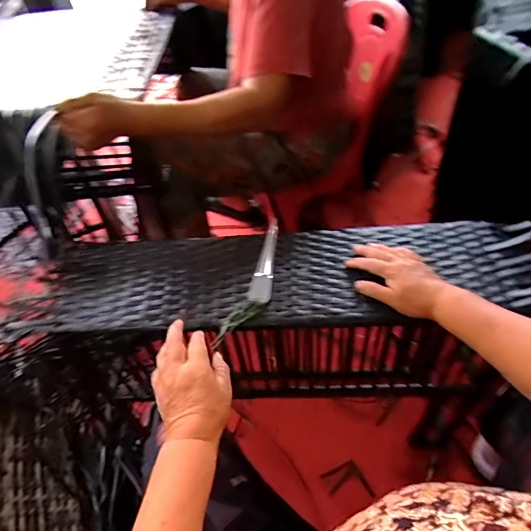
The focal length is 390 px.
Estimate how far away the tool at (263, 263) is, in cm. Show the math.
Edge pixels: (274, 219), (257, 302)
Real size across the view: about 13.1 cm
Size in pixels = sqrt((274 - 257)^2 + (302 - 219)^2) = 85 px
Depth = focal length * real size / size in pixels = 390 * 13.1 / 85 = 60.1 cm
